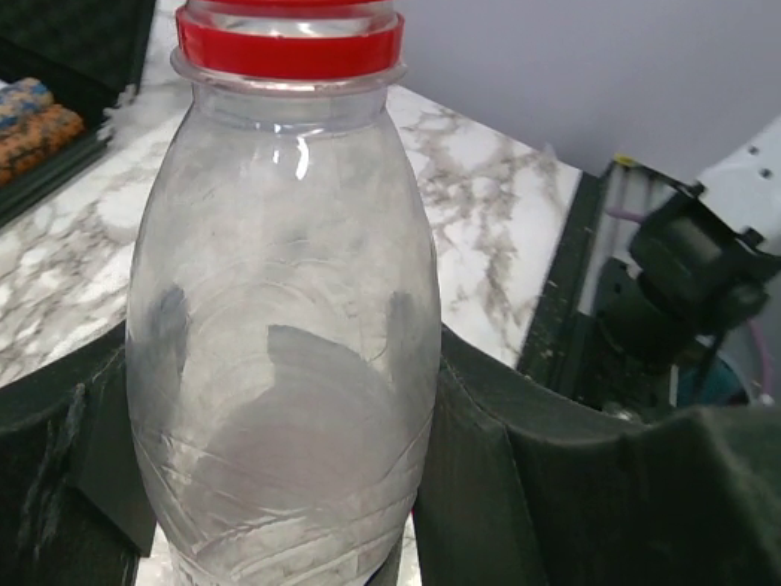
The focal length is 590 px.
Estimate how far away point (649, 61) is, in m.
0.643
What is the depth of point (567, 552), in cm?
5.6
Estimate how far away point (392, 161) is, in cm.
8.6
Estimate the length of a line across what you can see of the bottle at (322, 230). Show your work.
Physical size ≈ 4.7 cm
Edges: (139, 230), (429, 230)
Size in pixels = 429 - 139 = 290 px
